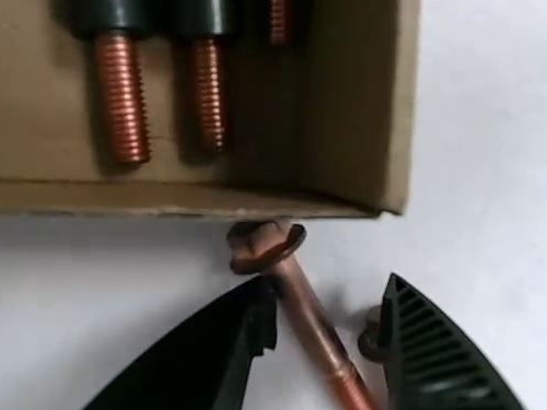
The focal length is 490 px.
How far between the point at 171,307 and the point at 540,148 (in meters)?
0.117

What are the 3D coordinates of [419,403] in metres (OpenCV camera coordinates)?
(0.024, 0.033, 0.080)

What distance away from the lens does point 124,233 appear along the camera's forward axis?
0.439ft

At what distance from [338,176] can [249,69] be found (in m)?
0.045

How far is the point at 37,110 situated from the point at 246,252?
6.3 cm

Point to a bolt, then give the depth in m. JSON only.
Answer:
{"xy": [313, 337], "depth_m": 0.132}

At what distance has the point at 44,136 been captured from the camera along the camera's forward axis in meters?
0.128

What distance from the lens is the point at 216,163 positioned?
0.133 m

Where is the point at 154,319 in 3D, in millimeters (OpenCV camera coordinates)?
(-32, 31, 136)

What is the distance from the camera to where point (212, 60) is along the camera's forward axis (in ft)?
0.398

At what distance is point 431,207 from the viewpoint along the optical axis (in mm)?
142

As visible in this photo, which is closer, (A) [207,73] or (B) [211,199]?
(B) [211,199]

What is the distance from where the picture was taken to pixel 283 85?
0.132 metres

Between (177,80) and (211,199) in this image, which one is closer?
(211,199)

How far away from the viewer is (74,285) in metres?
0.133

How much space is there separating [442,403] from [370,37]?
65 mm

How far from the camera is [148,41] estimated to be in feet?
0.420

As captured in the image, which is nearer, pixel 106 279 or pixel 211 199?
pixel 211 199

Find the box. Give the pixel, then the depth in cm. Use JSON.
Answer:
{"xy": [404, 81], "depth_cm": 8.2}
